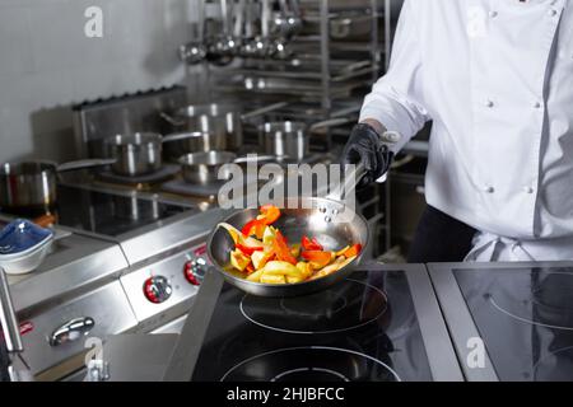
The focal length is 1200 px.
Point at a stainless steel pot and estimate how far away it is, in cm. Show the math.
Location: (212, 125)
Opposite edges: (166, 146), (287, 103)
Size in the image = √((287 − 166)² + (146 − 103)²) = 128 px
Actual size ≈ 33.5 cm
Distance = focal length × actual size ÷ size in the image = 1200 × 33.5 ÷ 128 = 314.1 cm
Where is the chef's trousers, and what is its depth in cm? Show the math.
Location: (439, 238)
Opposite edges: (411, 244), (476, 230)
Size in the image = √((476 − 411)² + (244 − 230)²) = 66 px
Actual size ≈ 12.9 cm
Distance = focal length × actual size ÷ size in the image = 1200 × 12.9 ÷ 66 = 234.5 cm
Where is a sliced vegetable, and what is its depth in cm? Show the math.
Location: (240, 237)
Opposite edges: (218, 224), (262, 246)
Size in the image = √((262 − 218)² + (246 − 224)²) = 49 px
Actual size ≈ 7.8 cm
Distance = focal length × actual size ÷ size in the image = 1200 × 7.8 ÷ 49 = 191.0 cm
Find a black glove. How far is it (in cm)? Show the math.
Location: (367, 153)
Opposite edges: (357, 125), (377, 178)
Size in the image = √((377 − 357)² + (178 − 125)²) = 57 px
Actual size ≈ 10.1 cm
Distance = focal length × actual size ÷ size in the image = 1200 × 10.1 ÷ 57 = 212.6 cm
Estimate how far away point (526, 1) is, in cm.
212.0
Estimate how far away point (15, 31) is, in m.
2.776
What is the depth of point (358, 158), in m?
2.117
